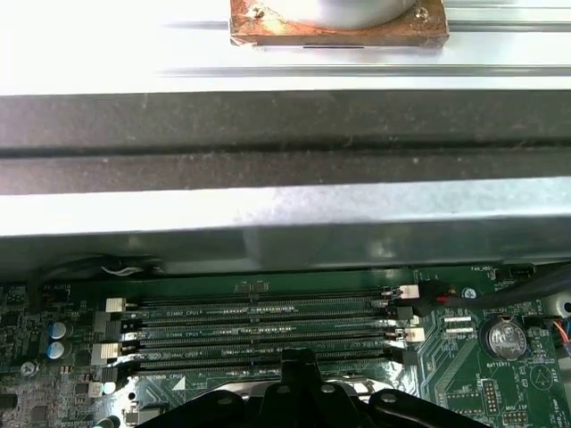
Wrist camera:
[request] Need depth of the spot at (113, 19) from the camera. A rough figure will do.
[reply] 0.25 metres
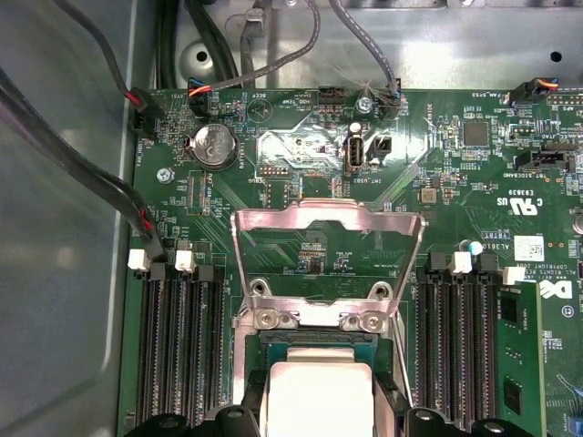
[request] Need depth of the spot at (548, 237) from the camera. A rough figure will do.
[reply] 0.16 metres
